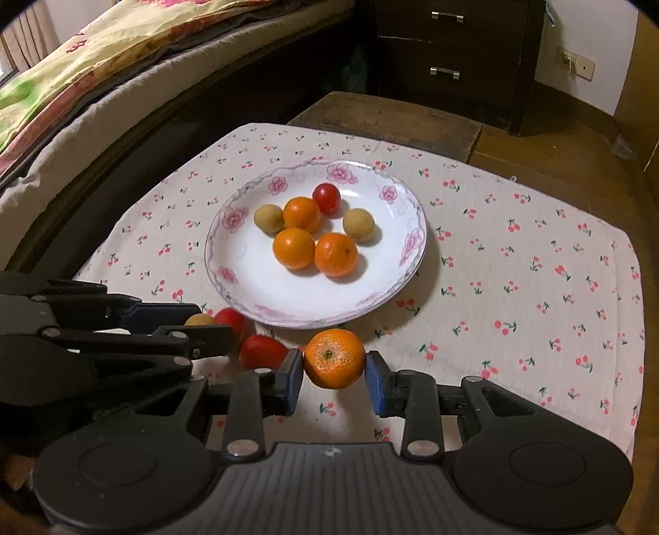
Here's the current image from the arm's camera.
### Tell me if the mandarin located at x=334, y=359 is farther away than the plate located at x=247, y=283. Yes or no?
no

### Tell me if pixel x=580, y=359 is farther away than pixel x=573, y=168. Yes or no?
no

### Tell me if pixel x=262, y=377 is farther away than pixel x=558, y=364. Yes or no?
no

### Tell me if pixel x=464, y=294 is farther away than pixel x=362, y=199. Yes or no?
no

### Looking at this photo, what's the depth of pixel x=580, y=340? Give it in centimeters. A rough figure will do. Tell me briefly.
Depth: 19 cm.

